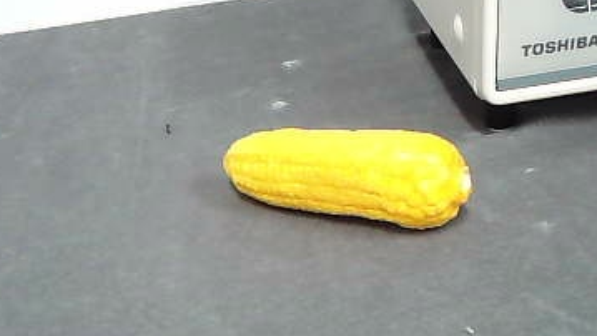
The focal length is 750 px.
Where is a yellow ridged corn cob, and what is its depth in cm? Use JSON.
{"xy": [406, 178], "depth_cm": 34.2}
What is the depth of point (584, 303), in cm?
30.7
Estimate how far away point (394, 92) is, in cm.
50.4
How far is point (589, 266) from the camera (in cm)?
32.5
